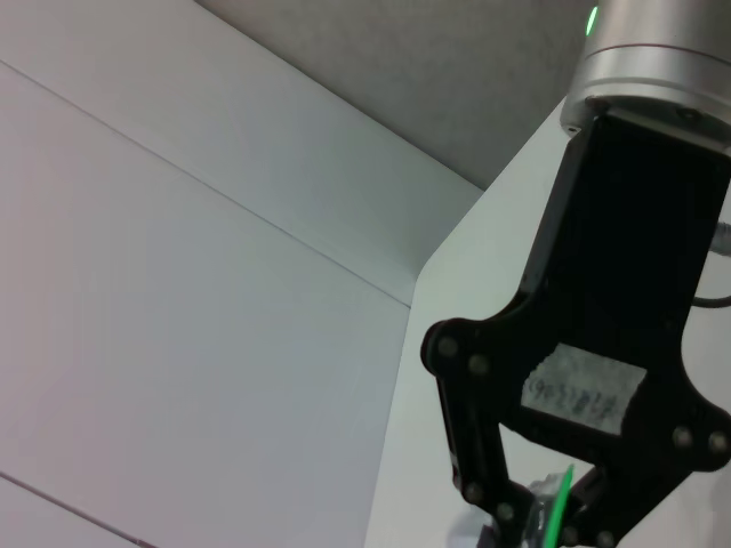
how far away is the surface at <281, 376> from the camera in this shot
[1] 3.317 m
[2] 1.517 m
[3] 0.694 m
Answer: 3
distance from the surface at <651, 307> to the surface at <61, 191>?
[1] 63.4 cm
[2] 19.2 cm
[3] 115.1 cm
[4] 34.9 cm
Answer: 1
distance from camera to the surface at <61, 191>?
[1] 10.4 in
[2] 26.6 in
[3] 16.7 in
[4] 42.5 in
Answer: 2
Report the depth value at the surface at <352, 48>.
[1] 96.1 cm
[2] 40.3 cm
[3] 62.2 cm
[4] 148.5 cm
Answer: 1
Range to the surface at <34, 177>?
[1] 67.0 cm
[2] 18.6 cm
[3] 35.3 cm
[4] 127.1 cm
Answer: 1
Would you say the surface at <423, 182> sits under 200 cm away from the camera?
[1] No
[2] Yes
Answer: 2
